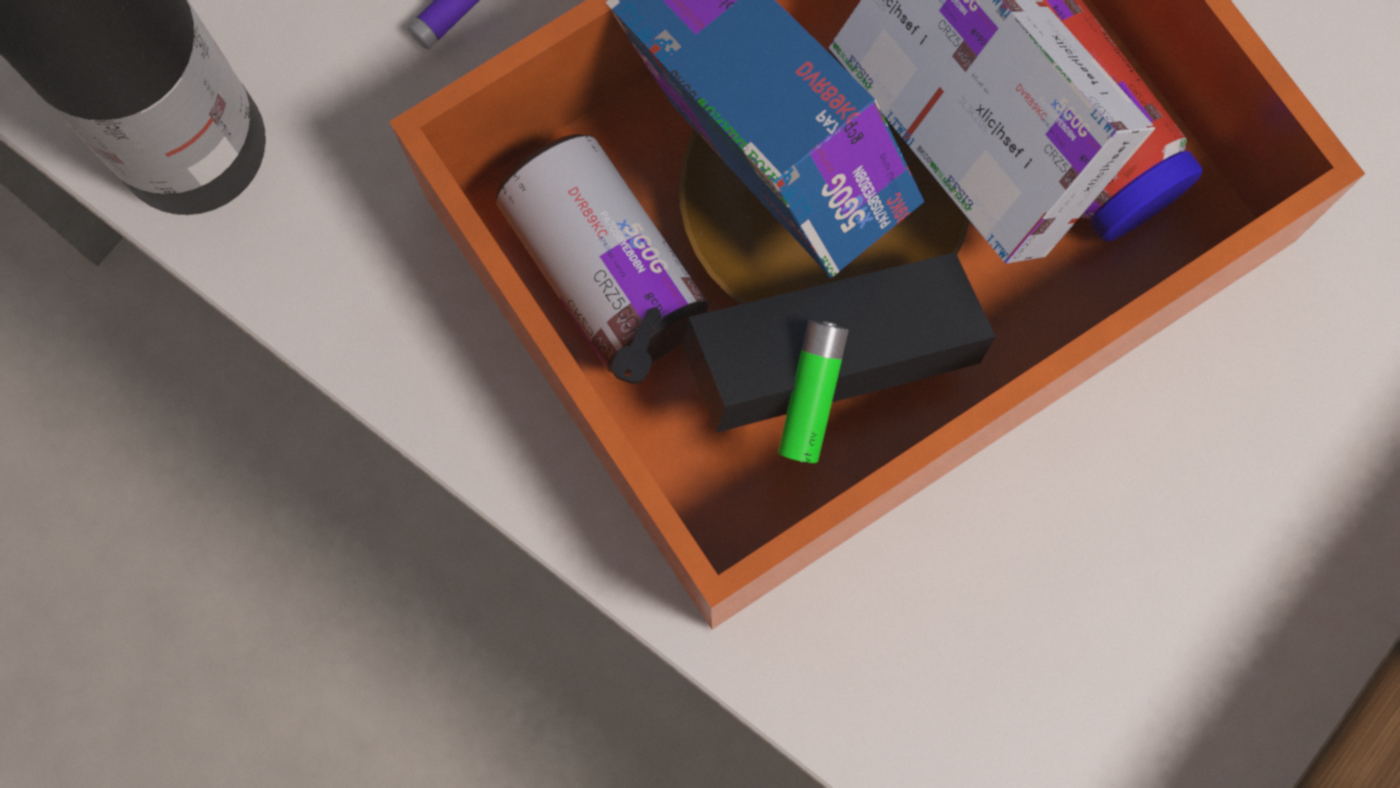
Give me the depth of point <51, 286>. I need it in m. 1.814
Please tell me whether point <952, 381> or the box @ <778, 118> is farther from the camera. point <952, 381>
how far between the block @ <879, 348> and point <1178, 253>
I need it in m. 0.211
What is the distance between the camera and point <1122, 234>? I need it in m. 1.069
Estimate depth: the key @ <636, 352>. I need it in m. 0.993
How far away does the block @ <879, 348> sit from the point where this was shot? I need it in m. 0.983
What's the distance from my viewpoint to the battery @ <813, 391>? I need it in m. 0.959
